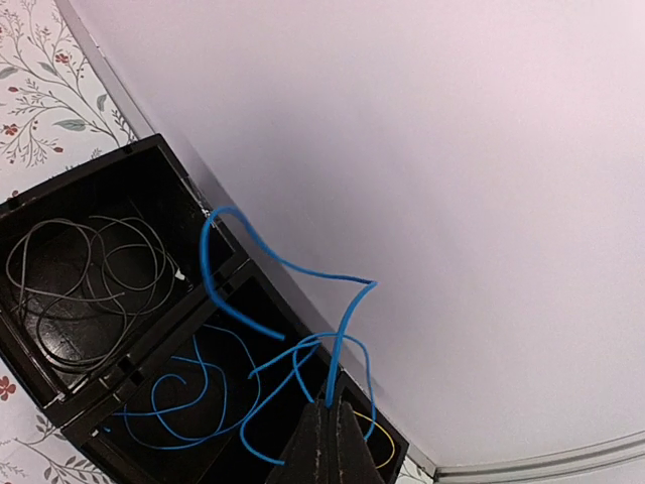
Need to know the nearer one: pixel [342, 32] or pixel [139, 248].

That would be pixel [342, 32].

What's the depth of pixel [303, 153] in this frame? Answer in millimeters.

Roughly 282 mm.

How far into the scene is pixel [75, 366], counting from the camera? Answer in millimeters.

About 188 mm from the camera.

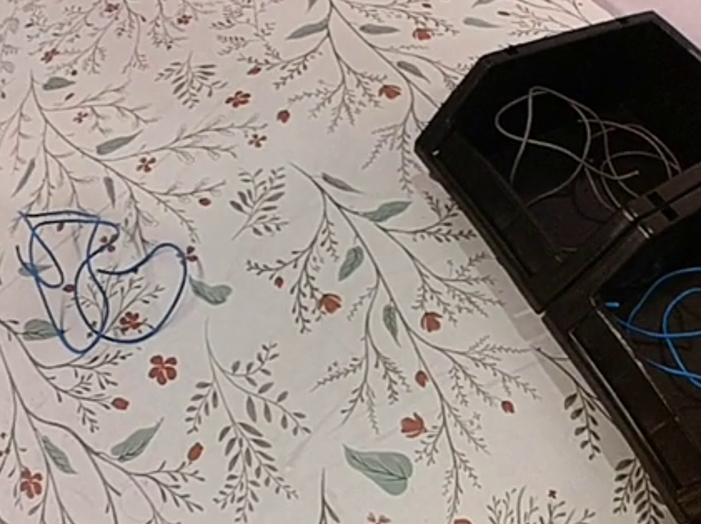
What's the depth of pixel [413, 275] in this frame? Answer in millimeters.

Roughly 301 mm.

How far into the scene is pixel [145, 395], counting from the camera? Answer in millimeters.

About 272 mm from the camera.

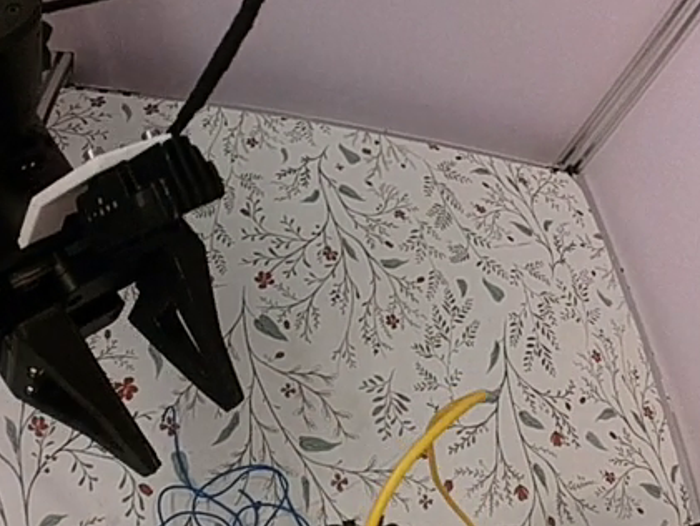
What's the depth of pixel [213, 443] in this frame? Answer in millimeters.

Roughly 416 mm.

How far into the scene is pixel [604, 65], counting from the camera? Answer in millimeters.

About 694 mm from the camera.

